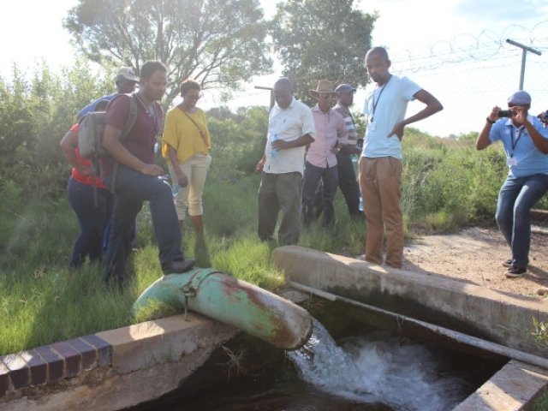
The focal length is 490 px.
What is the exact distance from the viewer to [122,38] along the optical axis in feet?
72.5

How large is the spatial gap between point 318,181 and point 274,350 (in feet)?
8.95

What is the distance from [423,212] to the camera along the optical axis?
7184 mm

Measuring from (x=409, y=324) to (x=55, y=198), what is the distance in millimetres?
5762

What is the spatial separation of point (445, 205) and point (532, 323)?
4741 mm

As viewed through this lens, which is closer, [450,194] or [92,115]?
[92,115]

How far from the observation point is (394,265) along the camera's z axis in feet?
13.2

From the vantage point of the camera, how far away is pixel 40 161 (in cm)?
711

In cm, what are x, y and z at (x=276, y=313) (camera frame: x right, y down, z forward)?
(2, 60, 272)

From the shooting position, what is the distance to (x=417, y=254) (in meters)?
5.22

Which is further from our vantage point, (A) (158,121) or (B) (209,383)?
(A) (158,121)

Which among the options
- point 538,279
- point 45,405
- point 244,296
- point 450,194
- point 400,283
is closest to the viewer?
point 45,405

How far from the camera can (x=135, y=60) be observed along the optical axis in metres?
22.6

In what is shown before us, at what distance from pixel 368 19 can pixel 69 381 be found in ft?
68.3

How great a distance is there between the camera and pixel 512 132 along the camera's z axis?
14.7ft

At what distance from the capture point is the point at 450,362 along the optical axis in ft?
10.3

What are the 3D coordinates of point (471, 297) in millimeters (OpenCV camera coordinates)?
(1205, 562, 3002)

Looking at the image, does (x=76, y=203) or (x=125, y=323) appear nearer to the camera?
(x=125, y=323)

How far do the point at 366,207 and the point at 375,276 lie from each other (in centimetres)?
85

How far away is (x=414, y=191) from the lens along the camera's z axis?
299 inches

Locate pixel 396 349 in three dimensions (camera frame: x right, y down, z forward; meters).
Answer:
(0.84, 0.99, 3.38)

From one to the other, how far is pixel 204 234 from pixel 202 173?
65 centimetres

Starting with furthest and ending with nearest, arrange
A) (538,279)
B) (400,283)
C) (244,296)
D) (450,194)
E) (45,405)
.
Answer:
1. (450,194)
2. (538,279)
3. (400,283)
4. (244,296)
5. (45,405)
